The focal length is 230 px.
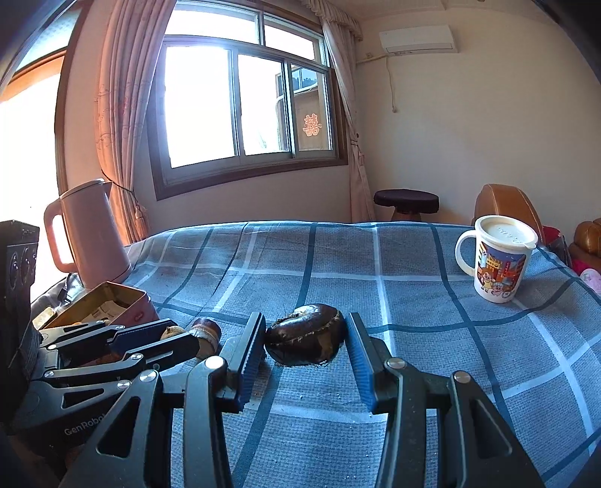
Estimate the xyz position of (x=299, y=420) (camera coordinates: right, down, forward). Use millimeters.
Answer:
(-3, 123, 144)

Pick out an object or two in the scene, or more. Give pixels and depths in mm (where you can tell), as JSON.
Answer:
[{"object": "window", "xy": [240, 101]}, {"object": "dark wrinkled fruit", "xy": [305, 333], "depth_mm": 99}]

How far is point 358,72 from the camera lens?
1895 millimetres

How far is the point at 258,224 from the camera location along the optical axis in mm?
419

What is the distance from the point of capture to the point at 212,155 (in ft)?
4.190

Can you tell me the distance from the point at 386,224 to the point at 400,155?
2156 mm

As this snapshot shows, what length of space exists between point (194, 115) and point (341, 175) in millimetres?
1499

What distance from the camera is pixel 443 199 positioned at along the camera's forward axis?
6.372 ft

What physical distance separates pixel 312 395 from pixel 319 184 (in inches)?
77.28

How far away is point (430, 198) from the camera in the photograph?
1681 mm

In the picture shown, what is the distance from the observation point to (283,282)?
326 millimetres

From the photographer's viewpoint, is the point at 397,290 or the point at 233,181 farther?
the point at 233,181

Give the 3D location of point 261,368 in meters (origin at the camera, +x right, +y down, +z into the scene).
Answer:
(-0.039, 0.103, 0.197)

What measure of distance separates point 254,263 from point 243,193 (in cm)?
117.3

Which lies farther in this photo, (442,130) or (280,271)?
(442,130)

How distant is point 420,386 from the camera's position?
6.1 centimetres

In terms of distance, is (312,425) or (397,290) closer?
(312,425)

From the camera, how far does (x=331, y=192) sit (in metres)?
2.109
